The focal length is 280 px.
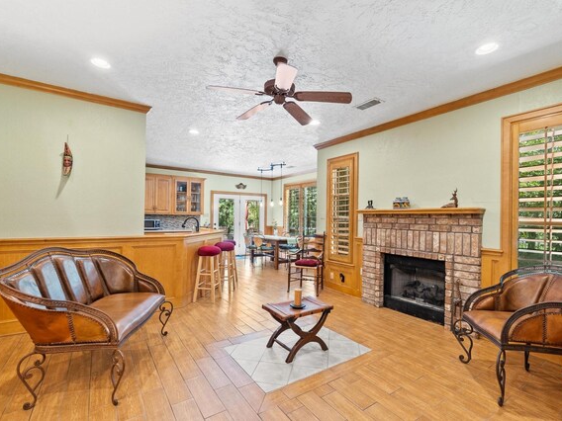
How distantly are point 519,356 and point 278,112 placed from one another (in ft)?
12.5

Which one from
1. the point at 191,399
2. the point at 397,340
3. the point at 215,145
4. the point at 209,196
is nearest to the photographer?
the point at 191,399

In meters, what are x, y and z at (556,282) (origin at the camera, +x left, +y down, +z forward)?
(-2.37, 0.62, 2.35)

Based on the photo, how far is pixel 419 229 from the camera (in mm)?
3719

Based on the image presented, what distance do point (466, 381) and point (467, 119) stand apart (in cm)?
284

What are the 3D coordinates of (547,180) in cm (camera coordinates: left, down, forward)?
(-265, -30, 272)

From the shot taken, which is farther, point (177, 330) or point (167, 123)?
point (167, 123)

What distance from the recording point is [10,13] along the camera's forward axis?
2.09 metres

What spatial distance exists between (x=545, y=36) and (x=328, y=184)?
3507 millimetres

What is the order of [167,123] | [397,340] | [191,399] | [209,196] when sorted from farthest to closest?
[209,196] → [167,123] → [397,340] → [191,399]

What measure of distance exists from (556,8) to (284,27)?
188 cm

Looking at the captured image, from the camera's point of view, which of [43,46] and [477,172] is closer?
[43,46]

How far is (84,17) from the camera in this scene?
2.10 metres

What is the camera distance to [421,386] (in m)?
2.19

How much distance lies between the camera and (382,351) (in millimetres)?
2761

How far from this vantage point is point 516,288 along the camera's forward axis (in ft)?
8.34

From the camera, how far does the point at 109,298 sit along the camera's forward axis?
8.95 feet

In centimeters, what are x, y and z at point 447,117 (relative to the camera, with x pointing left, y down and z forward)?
(-214, -120, 354)

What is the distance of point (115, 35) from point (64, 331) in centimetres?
228

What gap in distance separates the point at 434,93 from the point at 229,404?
3712 millimetres

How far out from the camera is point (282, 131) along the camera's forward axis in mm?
4716

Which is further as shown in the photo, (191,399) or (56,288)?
(56,288)

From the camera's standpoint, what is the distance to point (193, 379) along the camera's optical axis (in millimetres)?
2287
